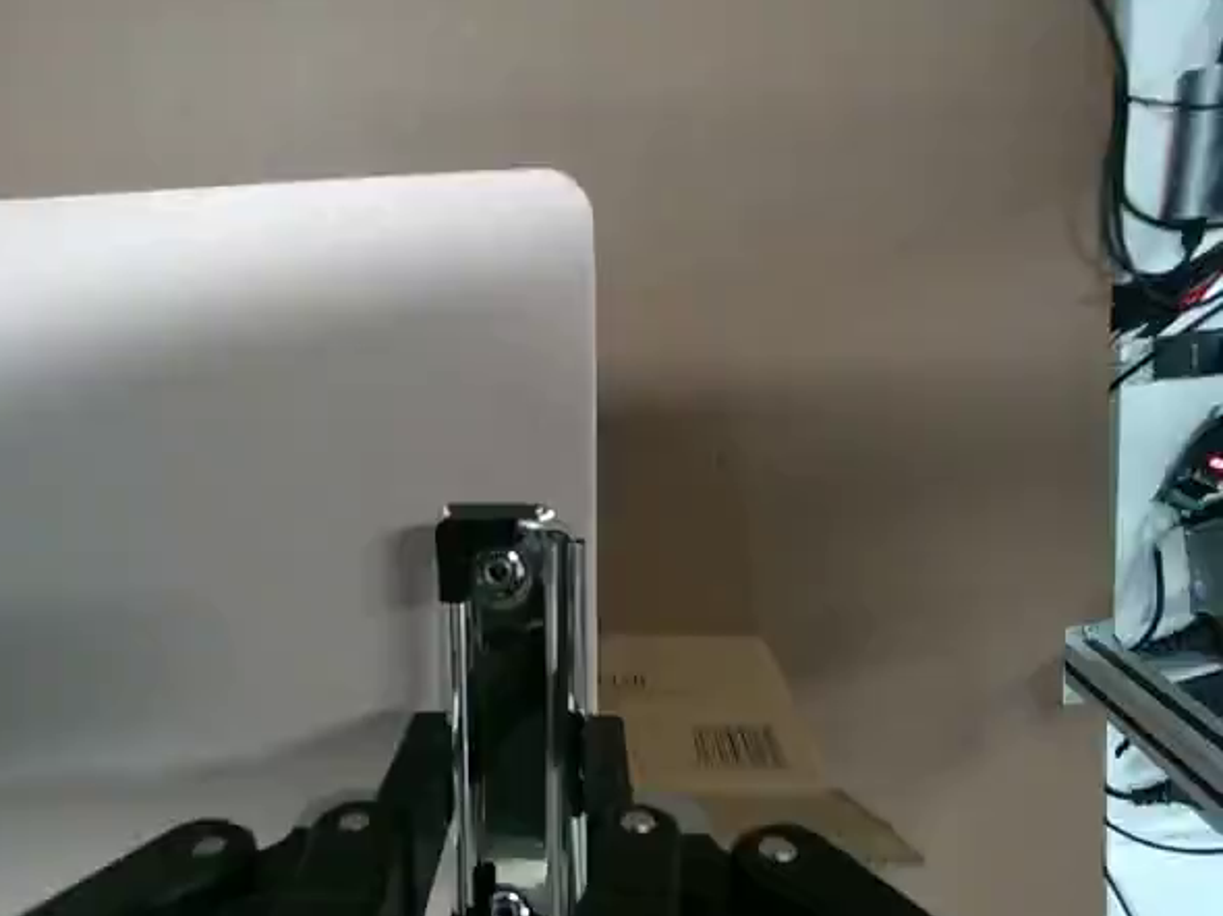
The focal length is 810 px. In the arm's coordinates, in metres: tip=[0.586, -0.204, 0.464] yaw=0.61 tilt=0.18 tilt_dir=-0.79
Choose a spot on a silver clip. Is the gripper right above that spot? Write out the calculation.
Silver clip: pixel (502, 674)
Where the gripper would land: (520, 757)
Gap right in the image ~ -0.002 m
Gap up in the image ~ 0.022 m
Image right, in the arm's axes = (cos(yaw), sin(yaw)) = (cos(0.61), sin(0.61)) = (0.820, 0.573)
Image up, in the arm's axes = (-sin(yaw), cos(yaw)) = (-0.573, 0.820)
Move = gap right * image right + gap up * image up = -0.002 * (0.820, 0.573) + 0.022 * (-0.573, 0.820) = (-0.014, 0.017) m
Goal = tip + move = (0.586, -0.204) + (-0.014, 0.017) = (0.572, -0.187) m
Length of the move = sqrt((-0.014)**2 + 0.017**2) = 0.022 m
Lined up (within 0.02 m)? 0.022 >= 0.02, so no
